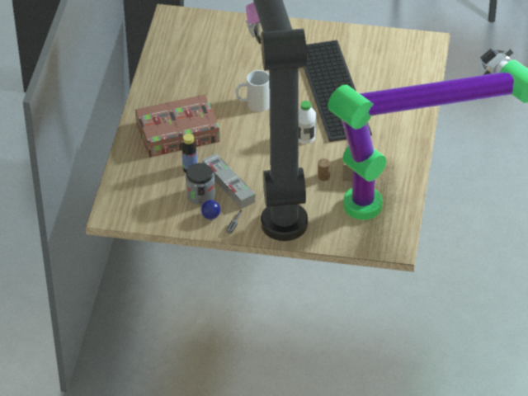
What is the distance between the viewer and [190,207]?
18.363ft

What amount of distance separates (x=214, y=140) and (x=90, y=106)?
0.438 m

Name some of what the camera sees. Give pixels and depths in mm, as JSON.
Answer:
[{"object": "jar", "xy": [200, 183], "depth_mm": 5539}, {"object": "box", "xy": [230, 181], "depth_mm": 5618}]

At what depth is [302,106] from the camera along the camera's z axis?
569.7 cm

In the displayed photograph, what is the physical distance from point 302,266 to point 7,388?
105.8 cm

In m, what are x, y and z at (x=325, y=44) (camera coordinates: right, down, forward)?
(0.191, -0.475, 6.066)

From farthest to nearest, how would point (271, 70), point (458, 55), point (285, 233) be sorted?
point (458, 55), point (285, 233), point (271, 70)

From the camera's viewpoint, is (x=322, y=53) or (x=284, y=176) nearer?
(x=284, y=176)

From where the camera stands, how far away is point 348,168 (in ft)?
18.466

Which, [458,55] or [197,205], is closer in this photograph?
[197,205]

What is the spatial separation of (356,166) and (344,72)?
623mm

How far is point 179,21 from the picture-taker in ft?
20.275

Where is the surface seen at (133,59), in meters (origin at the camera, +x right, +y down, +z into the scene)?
(-0.459, -0.485, 6.859)

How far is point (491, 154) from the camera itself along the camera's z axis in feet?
22.353

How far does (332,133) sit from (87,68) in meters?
0.761

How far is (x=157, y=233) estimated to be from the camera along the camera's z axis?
5527mm

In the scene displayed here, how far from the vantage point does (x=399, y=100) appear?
5263 millimetres

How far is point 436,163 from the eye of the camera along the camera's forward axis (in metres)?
6.784
